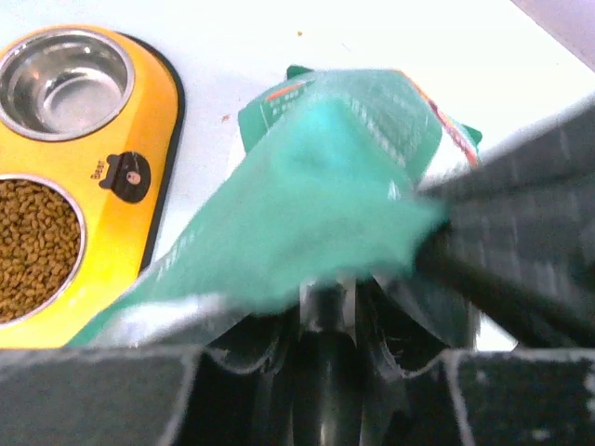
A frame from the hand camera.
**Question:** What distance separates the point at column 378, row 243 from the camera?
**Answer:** Estimated at 9.0 centimeters.

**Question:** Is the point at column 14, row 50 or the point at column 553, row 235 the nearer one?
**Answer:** That's the point at column 553, row 235.

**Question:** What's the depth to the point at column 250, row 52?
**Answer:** That's 48.7 centimeters.

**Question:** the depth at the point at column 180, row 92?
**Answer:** Somewhere near 46.7 centimeters.

